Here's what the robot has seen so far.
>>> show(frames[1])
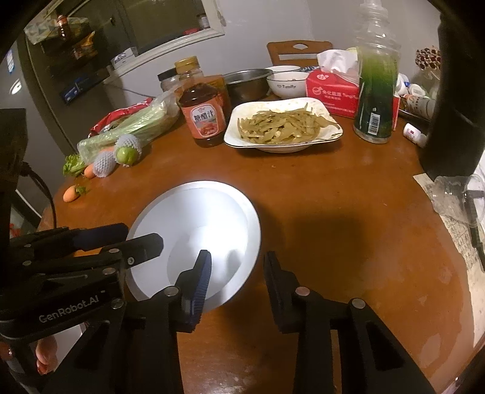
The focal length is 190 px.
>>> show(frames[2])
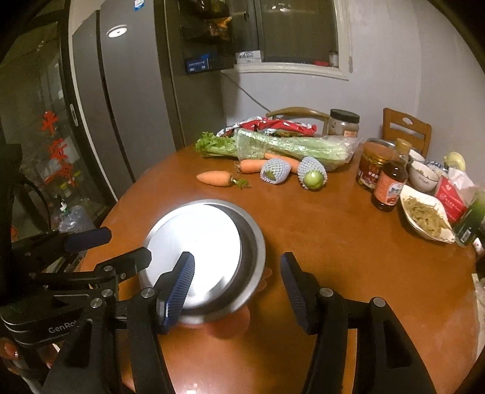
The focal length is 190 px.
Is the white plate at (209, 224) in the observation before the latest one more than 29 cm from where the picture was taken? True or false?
False.

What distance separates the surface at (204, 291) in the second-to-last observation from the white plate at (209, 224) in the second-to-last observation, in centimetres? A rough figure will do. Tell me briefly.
About 9 cm apart.

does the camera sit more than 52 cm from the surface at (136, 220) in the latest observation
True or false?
False.

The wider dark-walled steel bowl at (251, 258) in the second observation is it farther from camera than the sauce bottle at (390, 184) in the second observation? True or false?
False.

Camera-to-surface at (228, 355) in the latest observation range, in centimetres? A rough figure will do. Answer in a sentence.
Its depth is about 16 cm.

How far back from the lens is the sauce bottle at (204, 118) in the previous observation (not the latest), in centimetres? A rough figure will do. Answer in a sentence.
It's 25 cm away.

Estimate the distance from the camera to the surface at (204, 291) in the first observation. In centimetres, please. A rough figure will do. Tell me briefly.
Depth: 9 cm.

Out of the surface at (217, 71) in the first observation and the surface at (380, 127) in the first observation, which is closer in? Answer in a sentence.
The surface at (380, 127) in the first observation is in front.

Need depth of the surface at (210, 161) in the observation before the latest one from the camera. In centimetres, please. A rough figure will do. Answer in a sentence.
The surface at (210, 161) in the observation before the latest one sits about 27 cm away.

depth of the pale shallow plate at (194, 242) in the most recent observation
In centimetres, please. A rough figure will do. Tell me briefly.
Estimated at 17 cm.

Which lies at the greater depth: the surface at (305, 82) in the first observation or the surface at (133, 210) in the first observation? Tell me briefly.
Looks like the surface at (305, 82) in the first observation.

